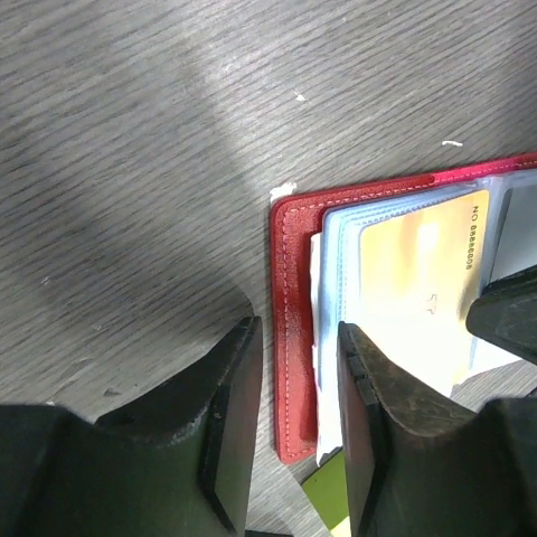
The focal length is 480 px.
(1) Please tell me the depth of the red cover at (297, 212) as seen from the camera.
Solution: approximately 13.9 cm
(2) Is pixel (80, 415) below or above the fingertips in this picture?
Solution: below
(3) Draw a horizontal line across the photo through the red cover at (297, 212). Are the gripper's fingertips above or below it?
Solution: below
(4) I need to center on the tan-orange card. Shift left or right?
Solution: right
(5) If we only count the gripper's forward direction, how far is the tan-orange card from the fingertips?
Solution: approximately 2.7 cm
